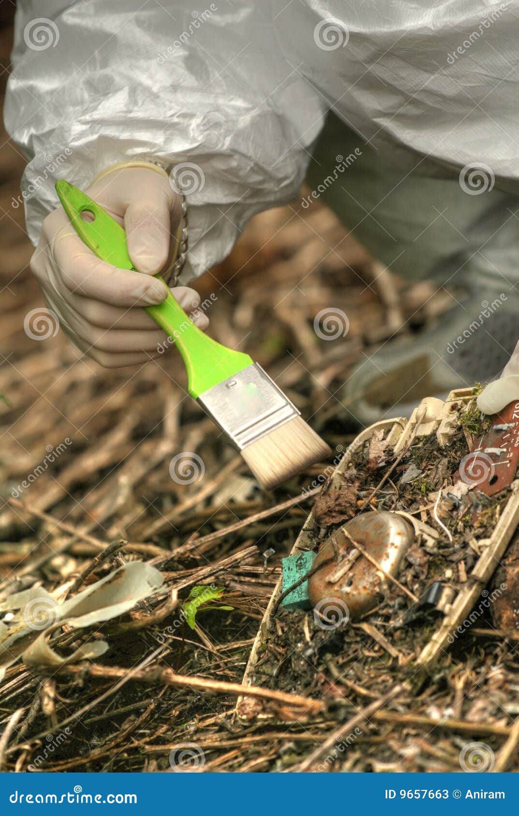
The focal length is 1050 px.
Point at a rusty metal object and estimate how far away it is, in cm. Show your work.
Location: (357, 567)
Opposite edges: (314, 605), (400, 515)
Size in pixels = √((400 - 314)² + (605 - 515)²) = 124 px
Actual size ≈ 5.7 cm
Depth = focal length · actual size / size in pixels = 1050 · 5.7 / 124 = 48.3 cm
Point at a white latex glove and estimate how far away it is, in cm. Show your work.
Location: (107, 286)
Opposite edges: (99, 362), (136, 166)
Size in pixels = √((136 - 99)² + (362 - 166)²) = 199 px
Actual size ≈ 12.4 cm
Depth = focal length · actual size / size in pixels = 1050 · 12.4 / 199 = 65.4 cm
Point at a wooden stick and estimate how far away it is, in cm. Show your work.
Location: (194, 683)
Opposite edges: (64, 666), (324, 705)
Size in pixels = √((324 - 64)² + (705 - 666)²) = 263 px
Actual size ≈ 11.6 cm
Depth = focal length · actual size / size in pixels = 1050 · 11.6 / 263 = 46.3 cm
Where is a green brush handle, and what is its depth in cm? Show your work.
Location: (166, 313)
Opposite edges: (57, 182), (223, 379)
Size in pixels = √((223 - 57)² + (379 - 182)²) = 258 px
Actual size ≈ 14.5 cm
Depth = focal length · actual size / size in pixels = 1050 · 14.5 / 258 = 59.0 cm
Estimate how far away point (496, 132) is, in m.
0.648
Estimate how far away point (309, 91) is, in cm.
73.1
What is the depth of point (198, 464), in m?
0.784
